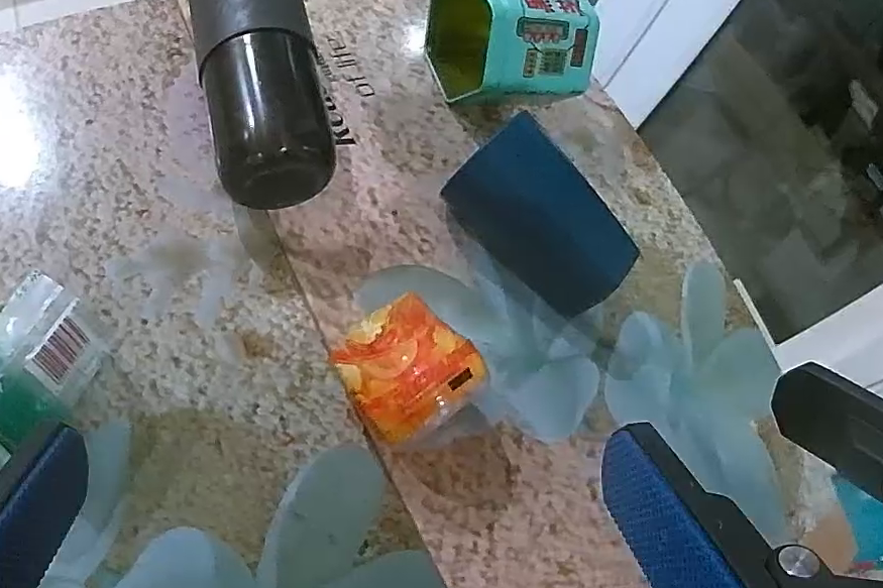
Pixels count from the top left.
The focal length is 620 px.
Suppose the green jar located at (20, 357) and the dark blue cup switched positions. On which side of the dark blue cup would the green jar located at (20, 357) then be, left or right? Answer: right
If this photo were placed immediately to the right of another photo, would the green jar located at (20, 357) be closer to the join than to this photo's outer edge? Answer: yes
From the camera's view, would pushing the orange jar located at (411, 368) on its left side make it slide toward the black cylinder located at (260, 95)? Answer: no
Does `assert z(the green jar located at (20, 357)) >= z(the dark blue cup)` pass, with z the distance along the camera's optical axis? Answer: no
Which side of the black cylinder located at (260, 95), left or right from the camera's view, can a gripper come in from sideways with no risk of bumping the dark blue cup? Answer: left
